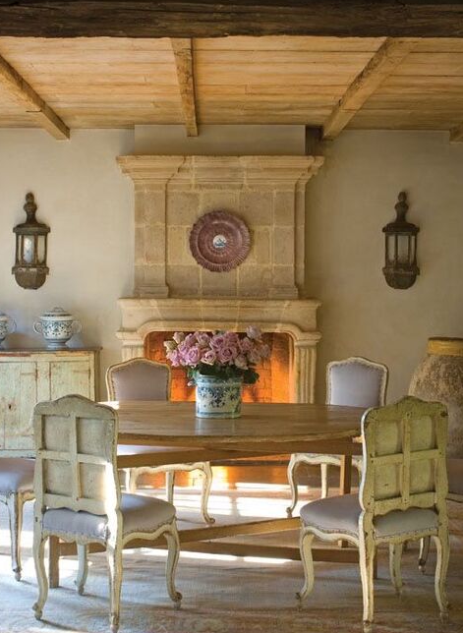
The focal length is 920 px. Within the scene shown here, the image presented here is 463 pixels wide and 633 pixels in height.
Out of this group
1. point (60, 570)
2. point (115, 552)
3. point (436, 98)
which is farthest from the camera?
point (436, 98)

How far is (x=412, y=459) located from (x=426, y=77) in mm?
2694

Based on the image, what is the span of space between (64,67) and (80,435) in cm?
244

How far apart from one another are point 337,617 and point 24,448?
382 centimetres

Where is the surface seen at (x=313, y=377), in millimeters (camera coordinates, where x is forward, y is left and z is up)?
(7431, -655, -492)

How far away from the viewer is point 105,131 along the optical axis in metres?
7.65

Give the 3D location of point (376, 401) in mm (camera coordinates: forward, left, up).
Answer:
(5688, -887, -522)

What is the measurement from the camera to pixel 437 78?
5.65 m

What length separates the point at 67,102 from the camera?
6.51m

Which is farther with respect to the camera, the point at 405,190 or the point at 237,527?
the point at 405,190

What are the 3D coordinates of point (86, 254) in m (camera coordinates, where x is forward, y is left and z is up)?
(7.72, 1.21, 0.52)

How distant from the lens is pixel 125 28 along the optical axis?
2795 mm

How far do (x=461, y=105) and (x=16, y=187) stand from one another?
12.0 feet

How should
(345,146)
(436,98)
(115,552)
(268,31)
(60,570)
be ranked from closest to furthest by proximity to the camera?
(268,31) → (115,552) → (60,570) → (436,98) → (345,146)

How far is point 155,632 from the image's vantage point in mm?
3858

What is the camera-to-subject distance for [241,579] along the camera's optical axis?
179 inches

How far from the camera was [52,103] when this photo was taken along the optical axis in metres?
6.55

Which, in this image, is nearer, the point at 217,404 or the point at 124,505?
the point at 124,505

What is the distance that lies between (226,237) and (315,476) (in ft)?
6.57

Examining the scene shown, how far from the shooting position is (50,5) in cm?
266

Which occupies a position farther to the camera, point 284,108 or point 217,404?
point 284,108

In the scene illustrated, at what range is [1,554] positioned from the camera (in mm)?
4911

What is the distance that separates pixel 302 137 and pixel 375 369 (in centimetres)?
246
